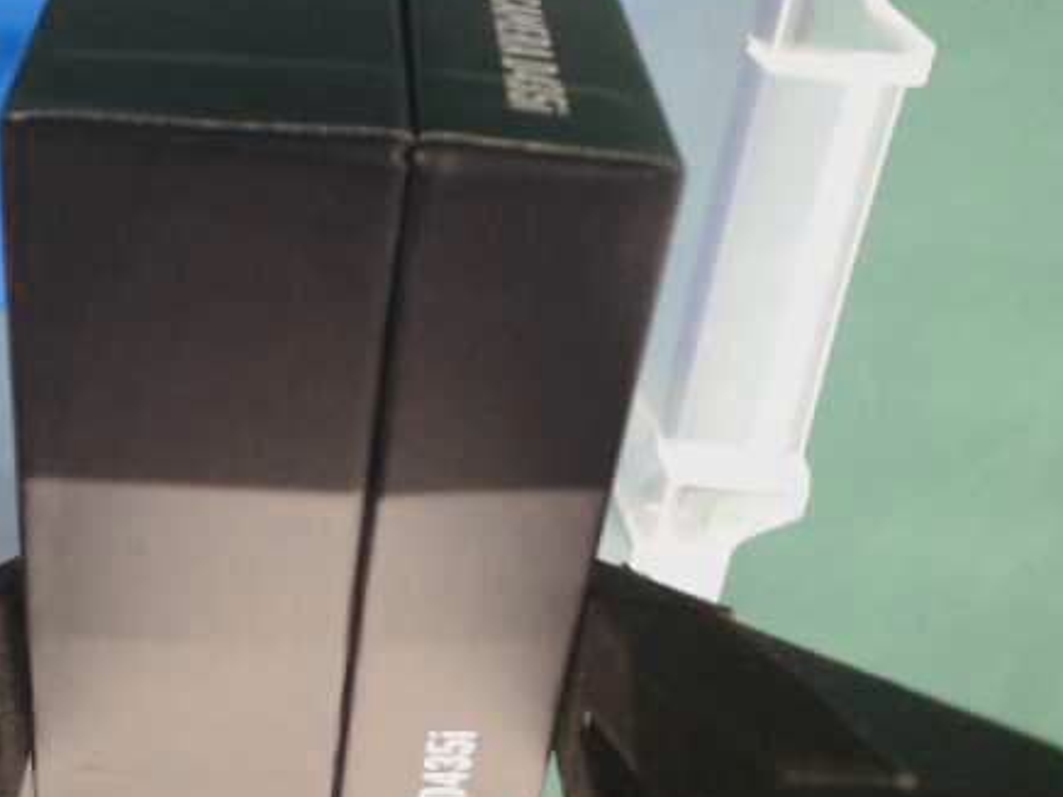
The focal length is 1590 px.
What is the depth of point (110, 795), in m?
0.151
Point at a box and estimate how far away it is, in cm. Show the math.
Position in the image: (330, 542)
Endpoints: (20, 499), (605, 499)
Size in pixels = 605 - 20 = 585 px
Physical size ~ 4.8 cm
Depth = focal length * physical size / size in pixels = 1590 * 4.8 / 585 = 13.0 cm
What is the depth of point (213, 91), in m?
0.110
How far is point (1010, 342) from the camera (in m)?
0.443
